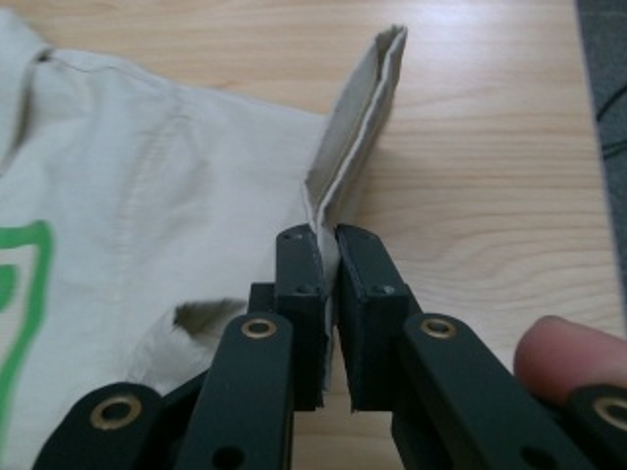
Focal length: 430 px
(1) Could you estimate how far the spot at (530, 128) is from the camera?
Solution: 17.0 centimeters
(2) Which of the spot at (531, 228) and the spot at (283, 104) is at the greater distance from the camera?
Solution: the spot at (283, 104)
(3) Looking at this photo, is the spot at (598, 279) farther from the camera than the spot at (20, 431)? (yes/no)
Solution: yes
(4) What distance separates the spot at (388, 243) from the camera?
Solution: 15.4 centimeters
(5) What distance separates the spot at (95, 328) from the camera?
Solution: 13.2 centimeters
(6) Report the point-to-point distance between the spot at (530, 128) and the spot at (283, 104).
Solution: 10.1 centimeters
